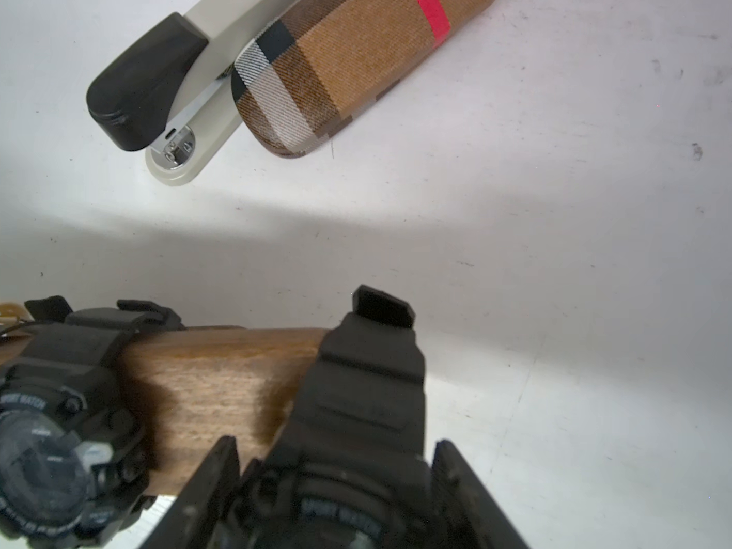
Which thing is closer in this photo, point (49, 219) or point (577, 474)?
point (577, 474)

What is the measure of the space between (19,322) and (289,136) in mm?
141

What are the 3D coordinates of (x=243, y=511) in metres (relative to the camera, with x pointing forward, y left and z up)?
(0.067, 0.024, -0.043)

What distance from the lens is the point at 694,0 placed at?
0.653 feet

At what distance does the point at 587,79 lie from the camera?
0.20 meters

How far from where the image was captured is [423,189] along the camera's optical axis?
0.20 metres

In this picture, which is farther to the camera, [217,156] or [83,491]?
[217,156]

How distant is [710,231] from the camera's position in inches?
7.32

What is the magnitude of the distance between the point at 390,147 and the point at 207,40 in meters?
0.11

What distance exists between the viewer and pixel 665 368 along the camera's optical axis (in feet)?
0.59

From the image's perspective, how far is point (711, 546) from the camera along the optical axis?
17.2cm

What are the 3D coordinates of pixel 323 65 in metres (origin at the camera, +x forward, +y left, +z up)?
(0.171, 0.022, 0.099)

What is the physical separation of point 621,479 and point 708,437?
1.66 inches

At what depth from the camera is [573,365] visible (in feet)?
0.60

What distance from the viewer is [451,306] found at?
7.43 inches

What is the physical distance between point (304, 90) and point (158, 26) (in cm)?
7.6

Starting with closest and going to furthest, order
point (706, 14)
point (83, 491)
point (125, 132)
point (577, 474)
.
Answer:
point (83, 491)
point (125, 132)
point (577, 474)
point (706, 14)

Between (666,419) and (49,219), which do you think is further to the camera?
(49,219)

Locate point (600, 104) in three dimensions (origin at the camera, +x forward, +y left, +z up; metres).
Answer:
(0.196, -0.124, 0.085)

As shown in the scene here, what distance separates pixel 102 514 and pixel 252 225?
140 millimetres

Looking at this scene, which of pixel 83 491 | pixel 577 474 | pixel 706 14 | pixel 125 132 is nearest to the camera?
pixel 83 491

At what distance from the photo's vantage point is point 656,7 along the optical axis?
0.20 metres

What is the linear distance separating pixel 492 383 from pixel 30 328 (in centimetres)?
20.5
